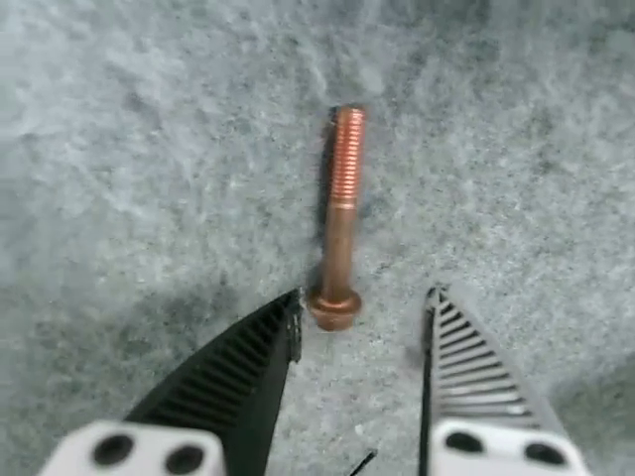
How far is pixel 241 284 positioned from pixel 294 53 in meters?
0.076

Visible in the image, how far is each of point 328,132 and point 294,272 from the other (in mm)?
49

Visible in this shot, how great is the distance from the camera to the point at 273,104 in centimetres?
12.9

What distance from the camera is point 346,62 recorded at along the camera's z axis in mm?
126

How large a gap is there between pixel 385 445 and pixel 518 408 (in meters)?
0.134

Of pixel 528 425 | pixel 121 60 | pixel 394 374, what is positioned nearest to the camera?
pixel 528 425

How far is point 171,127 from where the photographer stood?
0.423 feet

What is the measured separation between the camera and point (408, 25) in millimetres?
123

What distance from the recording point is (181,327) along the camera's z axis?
0.526 feet

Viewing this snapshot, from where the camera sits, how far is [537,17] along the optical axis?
0.126 metres

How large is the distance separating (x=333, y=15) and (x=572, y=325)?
148 millimetres

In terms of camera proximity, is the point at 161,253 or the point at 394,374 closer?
the point at 161,253

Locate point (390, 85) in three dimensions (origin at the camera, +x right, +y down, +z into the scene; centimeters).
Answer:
(2.1, -4.5, 13.0)

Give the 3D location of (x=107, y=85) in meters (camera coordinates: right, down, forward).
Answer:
(-0.057, -0.042, 0.122)

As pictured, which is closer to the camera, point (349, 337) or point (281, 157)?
point (281, 157)

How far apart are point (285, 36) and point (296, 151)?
32 mm

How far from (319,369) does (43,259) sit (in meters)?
0.105

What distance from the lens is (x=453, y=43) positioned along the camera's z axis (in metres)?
0.127

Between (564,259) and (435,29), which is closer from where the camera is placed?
(435,29)

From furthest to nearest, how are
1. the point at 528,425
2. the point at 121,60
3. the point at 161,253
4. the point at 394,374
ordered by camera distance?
1. the point at 394,374
2. the point at 161,253
3. the point at 121,60
4. the point at 528,425

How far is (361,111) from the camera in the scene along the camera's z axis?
5.04 inches

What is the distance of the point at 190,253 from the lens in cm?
14.7

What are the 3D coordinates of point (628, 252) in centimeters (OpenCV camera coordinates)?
(11.5, 0.4, 16.6)
